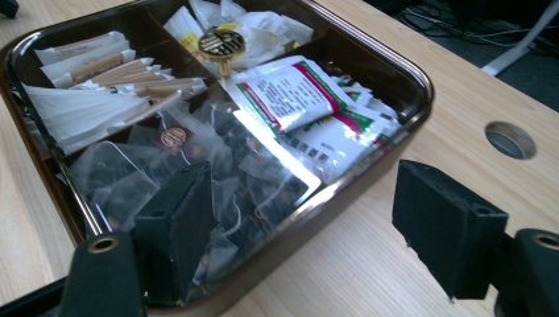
* **camera range to the small brass knob:** 8.4 inches
* **the surface at (x=447, y=40) or the surface at (x=496, y=98) nearer camera:** the surface at (x=496, y=98)
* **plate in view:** no
